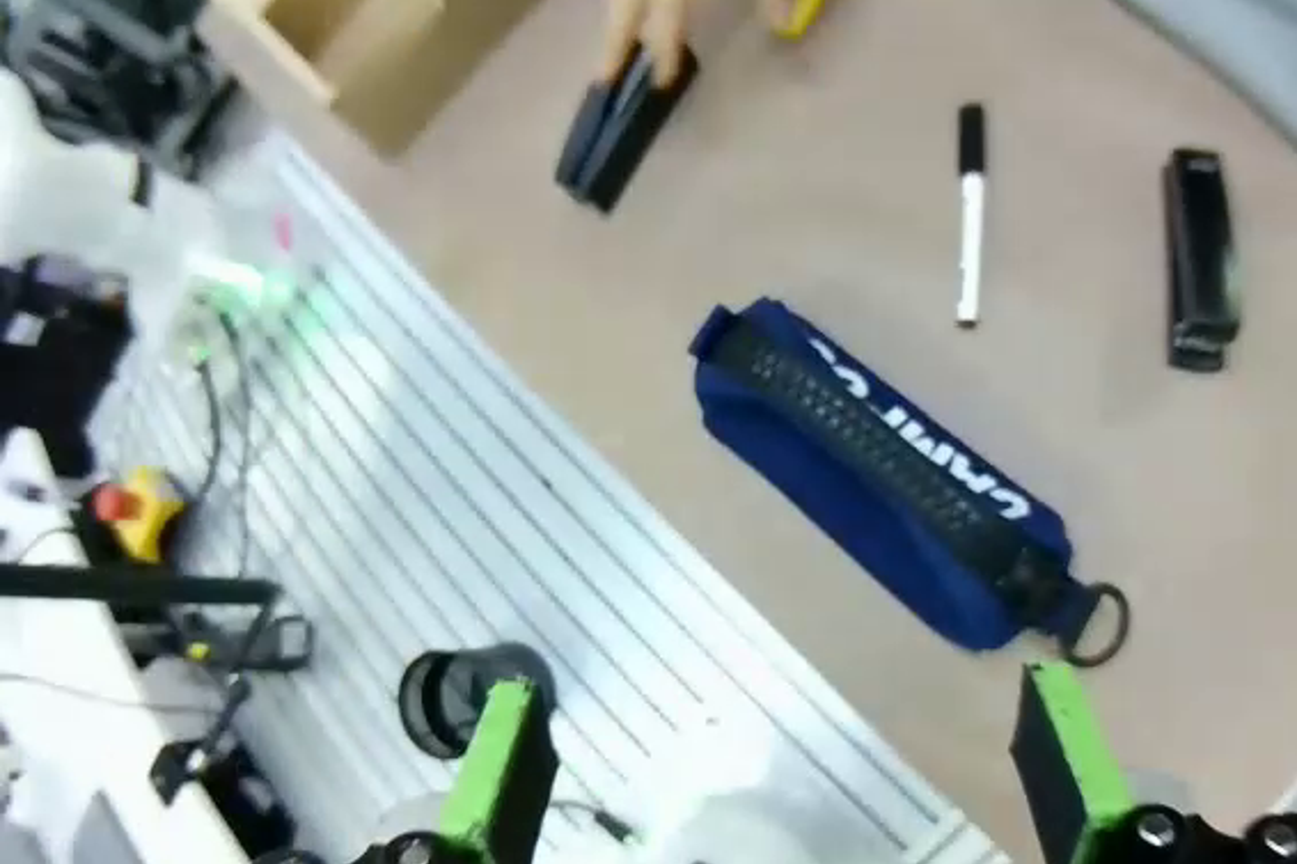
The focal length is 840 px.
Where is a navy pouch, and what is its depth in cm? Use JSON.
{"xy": [883, 466], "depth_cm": 36.2}
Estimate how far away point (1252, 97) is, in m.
0.398
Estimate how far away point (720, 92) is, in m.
0.504
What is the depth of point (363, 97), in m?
0.506
